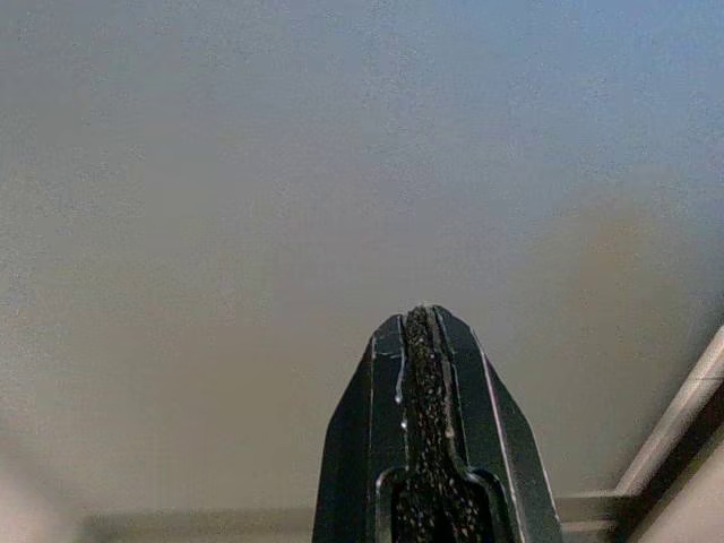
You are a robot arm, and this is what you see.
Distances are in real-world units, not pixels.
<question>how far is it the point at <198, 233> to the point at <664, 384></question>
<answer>About 49.7 cm.</answer>
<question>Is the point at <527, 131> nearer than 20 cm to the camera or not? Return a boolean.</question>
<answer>false</answer>
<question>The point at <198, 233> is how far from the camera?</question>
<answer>The depth is 39.3 cm.</answer>
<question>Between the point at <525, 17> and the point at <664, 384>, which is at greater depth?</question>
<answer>My answer is the point at <664, 384>.</answer>
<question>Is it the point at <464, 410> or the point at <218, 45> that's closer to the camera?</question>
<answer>That's the point at <464, 410>.</answer>
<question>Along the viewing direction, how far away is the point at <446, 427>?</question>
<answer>Around 7.0 cm.</answer>
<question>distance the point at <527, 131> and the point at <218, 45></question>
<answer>About 22.0 cm.</answer>
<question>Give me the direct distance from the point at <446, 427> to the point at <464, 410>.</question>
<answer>I get 0.4 cm.</answer>
